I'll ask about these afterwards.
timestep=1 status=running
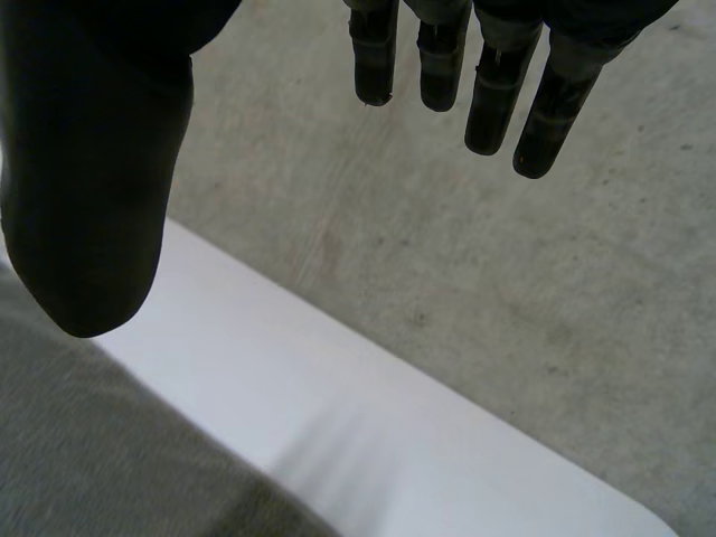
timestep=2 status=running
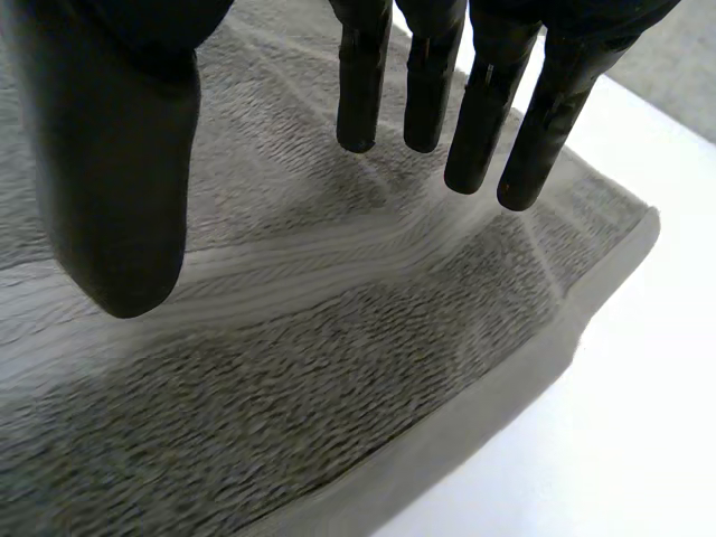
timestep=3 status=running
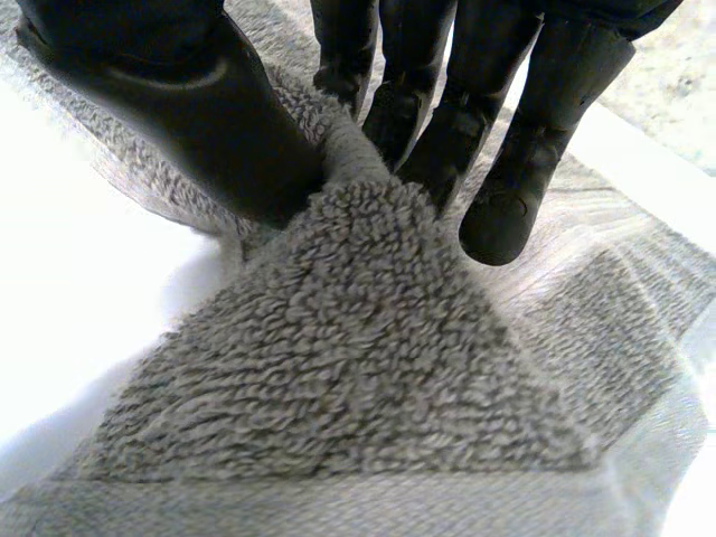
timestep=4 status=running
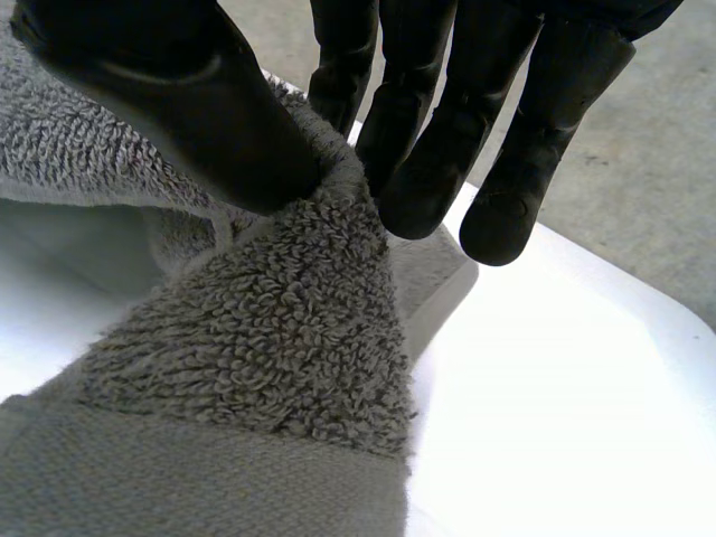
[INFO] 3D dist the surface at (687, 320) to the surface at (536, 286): 256 millimeters
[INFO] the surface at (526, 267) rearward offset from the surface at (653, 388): 71 millimeters
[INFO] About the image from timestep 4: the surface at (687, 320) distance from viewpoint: 563 millimeters
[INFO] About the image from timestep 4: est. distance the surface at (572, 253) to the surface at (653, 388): 208 millimeters
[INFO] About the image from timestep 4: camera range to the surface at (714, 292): 582 millimeters
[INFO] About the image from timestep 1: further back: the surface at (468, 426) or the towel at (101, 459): the surface at (468, 426)
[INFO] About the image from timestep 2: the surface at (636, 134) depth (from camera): 494 millimeters
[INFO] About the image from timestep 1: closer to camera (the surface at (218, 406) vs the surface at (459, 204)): the surface at (218, 406)
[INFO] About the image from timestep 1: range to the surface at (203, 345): 496 millimeters
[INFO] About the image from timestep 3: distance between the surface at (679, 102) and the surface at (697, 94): 19 millimeters
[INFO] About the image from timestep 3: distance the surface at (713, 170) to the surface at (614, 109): 151 millimeters
